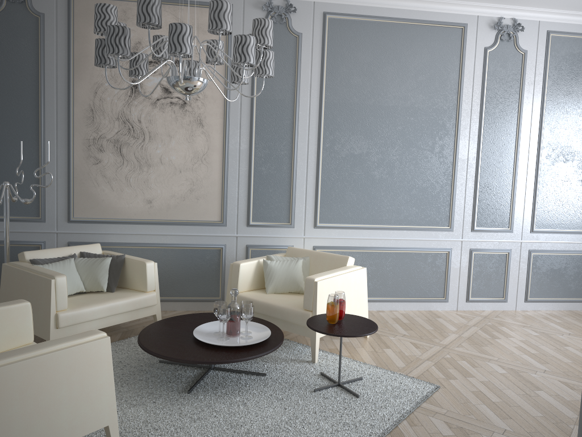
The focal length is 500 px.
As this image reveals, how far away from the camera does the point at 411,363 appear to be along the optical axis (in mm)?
3373

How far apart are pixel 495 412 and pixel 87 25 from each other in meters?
3.97

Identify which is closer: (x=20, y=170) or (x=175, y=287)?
(x=20, y=170)

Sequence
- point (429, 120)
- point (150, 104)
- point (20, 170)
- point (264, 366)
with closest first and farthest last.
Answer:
point (264, 366) → point (20, 170) → point (150, 104) → point (429, 120)

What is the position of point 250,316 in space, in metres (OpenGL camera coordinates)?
(-0.24, -0.63, -2.99)

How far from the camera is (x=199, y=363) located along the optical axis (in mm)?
2663

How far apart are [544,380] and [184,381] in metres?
2.23

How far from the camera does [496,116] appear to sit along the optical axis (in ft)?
15.0

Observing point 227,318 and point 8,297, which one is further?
point 8,297

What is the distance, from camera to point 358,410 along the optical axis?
2.67 m

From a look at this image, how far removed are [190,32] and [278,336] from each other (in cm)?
181

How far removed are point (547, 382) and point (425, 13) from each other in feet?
10.1

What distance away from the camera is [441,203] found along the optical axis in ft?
15.0

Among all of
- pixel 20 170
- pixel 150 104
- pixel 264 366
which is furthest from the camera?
pixel 150 104

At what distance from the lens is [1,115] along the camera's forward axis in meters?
4.00

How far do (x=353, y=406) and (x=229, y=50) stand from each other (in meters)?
2.92

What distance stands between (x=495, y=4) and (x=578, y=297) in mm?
2841

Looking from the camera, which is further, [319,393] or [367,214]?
[367,214]

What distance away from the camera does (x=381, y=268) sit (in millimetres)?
4546

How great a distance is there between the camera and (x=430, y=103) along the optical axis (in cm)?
446

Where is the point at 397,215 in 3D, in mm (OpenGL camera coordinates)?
(956, -51, -4521)

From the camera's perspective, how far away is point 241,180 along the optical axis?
4.30 metres

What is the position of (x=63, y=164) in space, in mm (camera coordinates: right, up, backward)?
(-1846, 365, -4097)
